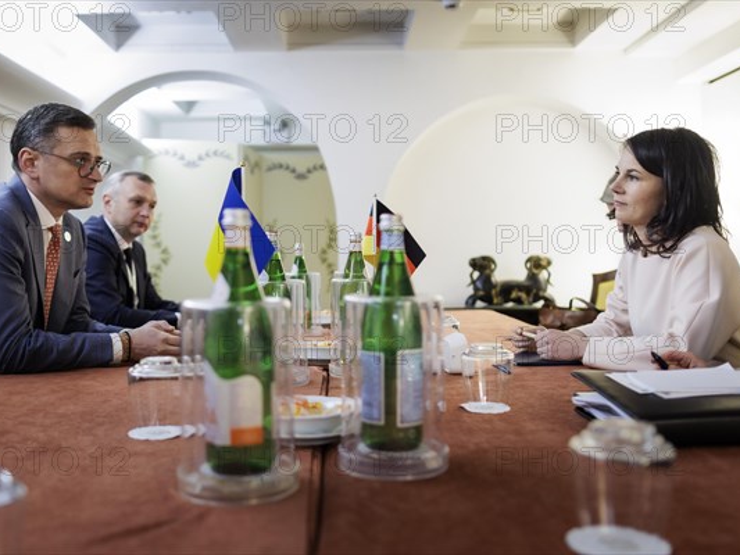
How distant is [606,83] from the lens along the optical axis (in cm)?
564

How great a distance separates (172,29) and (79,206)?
142 inches

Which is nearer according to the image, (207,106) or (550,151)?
(550,151)

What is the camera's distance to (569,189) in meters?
6.06

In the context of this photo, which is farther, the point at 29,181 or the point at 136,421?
the point at 29,181

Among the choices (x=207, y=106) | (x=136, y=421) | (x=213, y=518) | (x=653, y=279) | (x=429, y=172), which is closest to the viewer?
(x=213, y=518)

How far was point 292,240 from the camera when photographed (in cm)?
909

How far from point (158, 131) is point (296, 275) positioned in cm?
750

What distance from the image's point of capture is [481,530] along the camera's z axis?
72 cm

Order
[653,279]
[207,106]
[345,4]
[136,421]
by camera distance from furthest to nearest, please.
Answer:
[207,106], [345,4], [653,279], [136,421]

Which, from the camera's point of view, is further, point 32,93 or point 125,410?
point 32,93

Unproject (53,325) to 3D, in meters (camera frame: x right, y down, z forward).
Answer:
(-0.96, 0.15, 2.11)

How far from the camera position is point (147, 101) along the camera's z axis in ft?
26.4

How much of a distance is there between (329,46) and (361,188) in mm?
1138

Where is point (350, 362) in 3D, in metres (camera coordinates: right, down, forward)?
(-0.03, 0.12, 0.98)

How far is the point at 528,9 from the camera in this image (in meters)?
4.85

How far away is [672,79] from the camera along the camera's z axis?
18.5 feet

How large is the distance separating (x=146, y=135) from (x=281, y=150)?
68.5 inches

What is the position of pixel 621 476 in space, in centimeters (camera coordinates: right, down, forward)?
(24, 19, 66)

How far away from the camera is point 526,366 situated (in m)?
1.76

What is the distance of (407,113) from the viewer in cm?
556

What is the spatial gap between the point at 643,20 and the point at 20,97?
4488 millimetres

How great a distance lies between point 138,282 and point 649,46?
414cm
